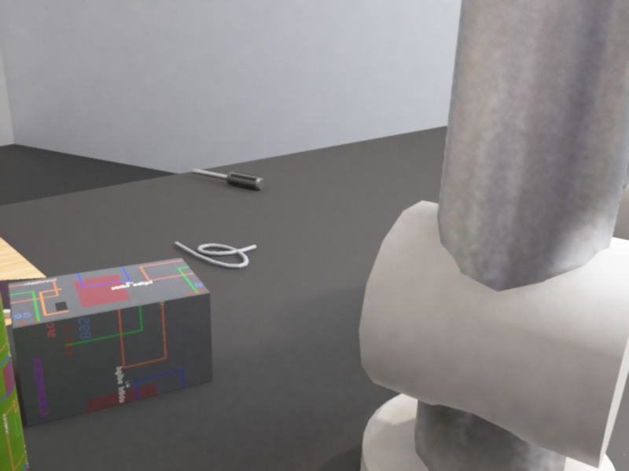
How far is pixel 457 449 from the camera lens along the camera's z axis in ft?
0.93

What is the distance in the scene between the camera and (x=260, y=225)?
30.13 inches

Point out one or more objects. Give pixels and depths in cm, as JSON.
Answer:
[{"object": "screwdriver", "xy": [237, 179], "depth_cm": 92.6}]

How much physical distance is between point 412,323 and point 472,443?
6.6 centimetres

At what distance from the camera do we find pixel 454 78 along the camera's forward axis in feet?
0.86

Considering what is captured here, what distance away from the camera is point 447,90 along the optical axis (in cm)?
263.1

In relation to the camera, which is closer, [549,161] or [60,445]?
[549,161]

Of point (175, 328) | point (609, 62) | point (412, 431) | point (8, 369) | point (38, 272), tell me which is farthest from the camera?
point (38, 272)

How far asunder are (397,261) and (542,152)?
81mm

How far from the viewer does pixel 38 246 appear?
0.67 meters

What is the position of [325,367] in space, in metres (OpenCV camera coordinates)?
(0.008, 0.101, 0.453)

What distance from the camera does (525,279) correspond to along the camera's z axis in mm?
246

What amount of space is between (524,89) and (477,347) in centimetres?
10.6

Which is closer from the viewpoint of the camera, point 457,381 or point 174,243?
point 457,381

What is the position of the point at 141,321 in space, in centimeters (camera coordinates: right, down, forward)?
(-11.3, 5.6, 39.0)

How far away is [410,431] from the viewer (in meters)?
0.33

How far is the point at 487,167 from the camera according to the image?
24.2cm
